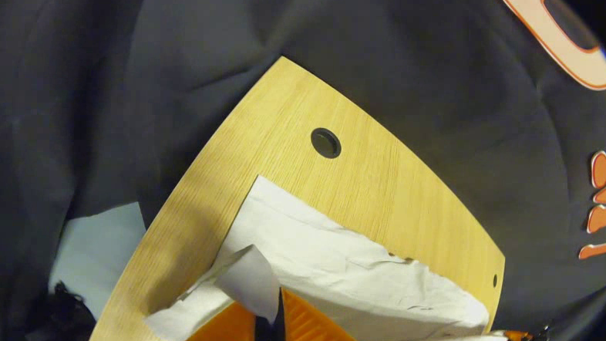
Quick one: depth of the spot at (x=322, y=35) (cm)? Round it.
The distance between the lens and the spot at (x=322, y=35) is 37 cm.
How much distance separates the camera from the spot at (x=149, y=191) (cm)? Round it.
The z-distance from the camera to the spot at (x=149, y=191) is 56 cm.
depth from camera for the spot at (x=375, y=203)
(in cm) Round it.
Along the camera's viewing axis, the spot at (x=375, y=203) is 43 cm out.
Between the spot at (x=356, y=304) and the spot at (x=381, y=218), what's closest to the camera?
Between the spot at (x=356, y=304) and the spot at (x=381, y=218), the one more in the foreground is the spot at (x=356, y=304).
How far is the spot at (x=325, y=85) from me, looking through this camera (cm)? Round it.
The spot at (x=325, y=85) lies at roughly 49 cm from the camera.
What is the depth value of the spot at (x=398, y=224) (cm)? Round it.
Measured from the camera, the spot at (x=398, y=224) is 44 cm away.
